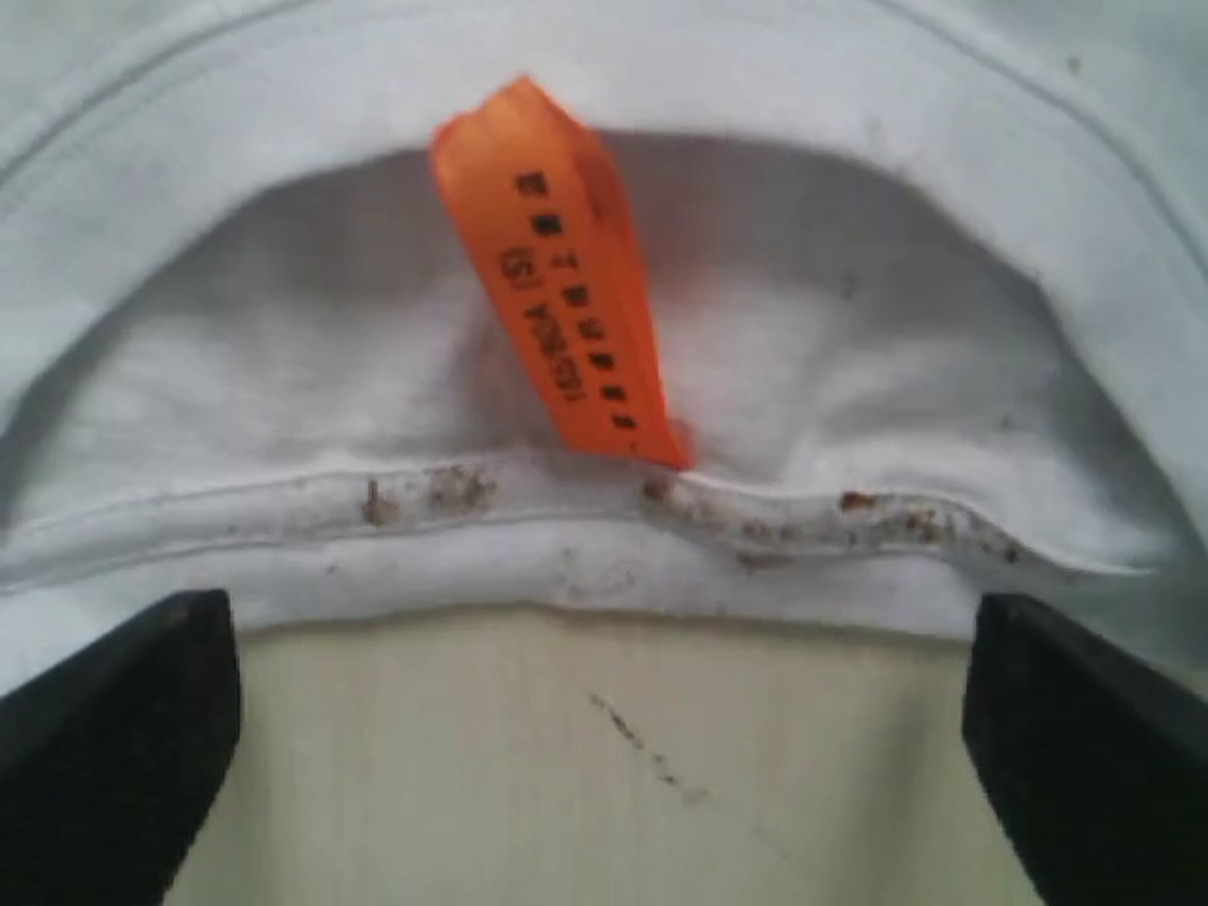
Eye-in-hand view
Does the orange tag measure less than 3.6 centimetres from side to side?
yes
What is the true 3D distance from the collar near (567,527) to the orange tag near (567,284)? I need it in cm.
4.0 centimetres
